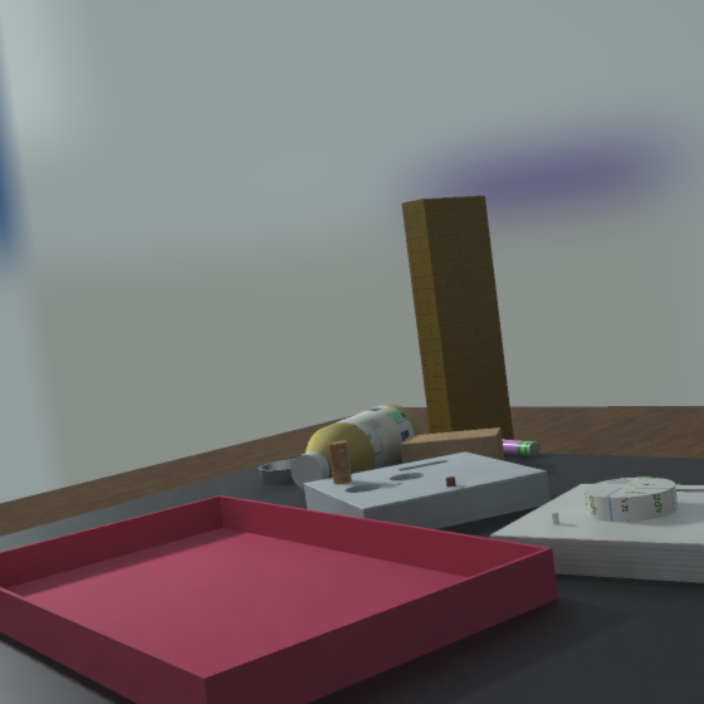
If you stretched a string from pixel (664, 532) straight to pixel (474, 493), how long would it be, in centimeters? 20 cm.
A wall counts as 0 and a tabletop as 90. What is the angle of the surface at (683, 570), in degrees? 0°.
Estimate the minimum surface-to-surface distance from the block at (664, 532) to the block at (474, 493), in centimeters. 5 cm.
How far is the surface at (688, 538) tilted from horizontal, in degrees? 2°.
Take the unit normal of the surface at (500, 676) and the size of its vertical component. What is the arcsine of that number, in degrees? 90°.
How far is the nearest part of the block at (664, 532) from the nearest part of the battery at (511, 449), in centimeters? 24 cm.
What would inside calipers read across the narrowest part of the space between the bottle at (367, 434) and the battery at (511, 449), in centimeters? 7 cm.
